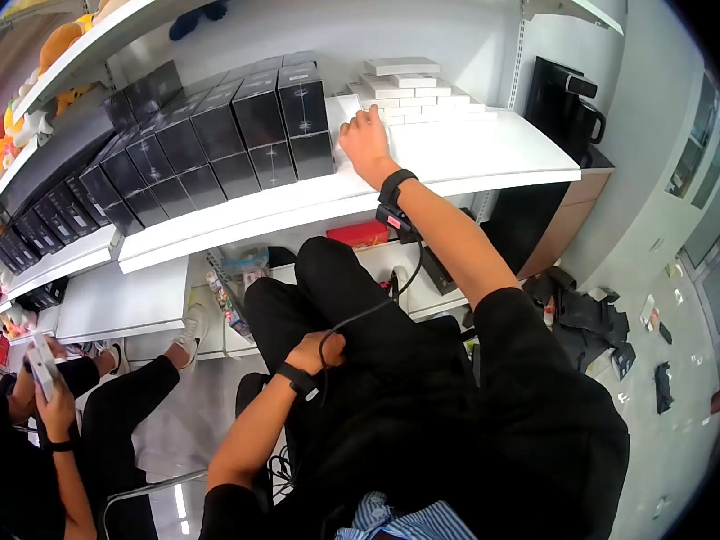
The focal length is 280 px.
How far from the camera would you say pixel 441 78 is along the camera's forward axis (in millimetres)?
747

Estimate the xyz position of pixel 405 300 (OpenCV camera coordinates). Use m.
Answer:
(0.164, 0.109, 0.978)

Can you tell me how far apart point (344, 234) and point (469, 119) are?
71.7 cm

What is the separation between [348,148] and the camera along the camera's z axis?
436 millimetres

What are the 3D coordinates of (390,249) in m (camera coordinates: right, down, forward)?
(0.134, -0.090, 1.198)

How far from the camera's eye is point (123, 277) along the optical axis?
71.1 cm

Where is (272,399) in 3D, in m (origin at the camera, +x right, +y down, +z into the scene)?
(-0.130, 0.197, 0.370)

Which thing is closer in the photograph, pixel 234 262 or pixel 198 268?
pixel 198 268

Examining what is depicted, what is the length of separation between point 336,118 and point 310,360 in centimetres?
46.9

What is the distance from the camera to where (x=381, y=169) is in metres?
0.406

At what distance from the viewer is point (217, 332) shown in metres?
0.992

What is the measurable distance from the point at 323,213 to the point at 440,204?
0.234m

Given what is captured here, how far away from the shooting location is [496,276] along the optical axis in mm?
264

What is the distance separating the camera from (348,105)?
0.525 metres

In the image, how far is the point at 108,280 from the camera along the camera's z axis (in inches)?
27.49

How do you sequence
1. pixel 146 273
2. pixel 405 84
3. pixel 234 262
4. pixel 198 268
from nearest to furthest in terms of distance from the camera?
1. pixel 405 84
2. pixel 146 273
3. pixel 198 268
4. pixel 234 262

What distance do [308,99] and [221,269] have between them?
2.937 ft

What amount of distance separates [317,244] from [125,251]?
1.487ft

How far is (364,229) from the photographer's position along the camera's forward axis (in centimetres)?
121.2

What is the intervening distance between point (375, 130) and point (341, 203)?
152mm

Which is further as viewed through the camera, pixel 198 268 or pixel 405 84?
pixel 198 268

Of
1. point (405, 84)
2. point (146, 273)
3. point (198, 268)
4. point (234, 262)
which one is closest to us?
point (405, 84)
